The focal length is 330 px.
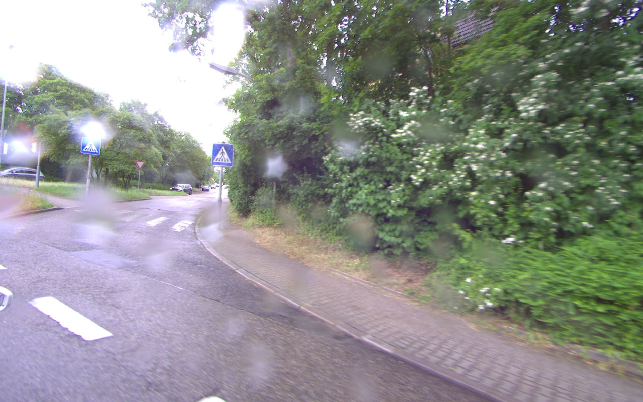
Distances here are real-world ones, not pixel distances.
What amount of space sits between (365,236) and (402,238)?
103 centimetres

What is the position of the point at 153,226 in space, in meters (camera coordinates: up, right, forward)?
(-0.57, -6.09, 11.90)

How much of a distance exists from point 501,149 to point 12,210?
13.1 metres

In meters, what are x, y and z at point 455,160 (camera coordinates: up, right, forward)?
(0.95, 2.65, 6.61)

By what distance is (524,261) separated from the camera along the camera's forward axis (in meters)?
4.75

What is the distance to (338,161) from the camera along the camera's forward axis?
7796 millimetres

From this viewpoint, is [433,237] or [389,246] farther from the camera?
[389,246]

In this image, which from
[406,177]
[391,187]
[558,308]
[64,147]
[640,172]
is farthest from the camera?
[64,147]

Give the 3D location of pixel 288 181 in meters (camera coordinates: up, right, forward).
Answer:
(1.03, -1.26, 12.16)

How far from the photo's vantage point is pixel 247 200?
590 inches

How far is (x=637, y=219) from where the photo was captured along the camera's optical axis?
4444 millimetres

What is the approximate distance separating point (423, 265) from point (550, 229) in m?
2.33

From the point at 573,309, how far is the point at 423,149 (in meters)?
3.34

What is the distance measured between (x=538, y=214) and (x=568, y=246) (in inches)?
22.8

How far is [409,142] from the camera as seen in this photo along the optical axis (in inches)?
253

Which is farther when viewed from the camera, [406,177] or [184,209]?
[184,209]

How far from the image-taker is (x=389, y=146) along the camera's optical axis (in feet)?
21.8

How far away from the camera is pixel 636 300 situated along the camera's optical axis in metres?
3.80

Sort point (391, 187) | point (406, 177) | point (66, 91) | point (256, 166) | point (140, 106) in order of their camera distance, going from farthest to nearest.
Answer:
point (140, 106) > point (66, 91) > point (256, 166) > point (391, 187) > point (406, 177)

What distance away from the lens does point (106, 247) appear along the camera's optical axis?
288 inches

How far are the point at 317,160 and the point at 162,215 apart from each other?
8690 mm

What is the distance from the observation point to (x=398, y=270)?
6900mm

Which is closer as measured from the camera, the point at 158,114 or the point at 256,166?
the point at 256,166
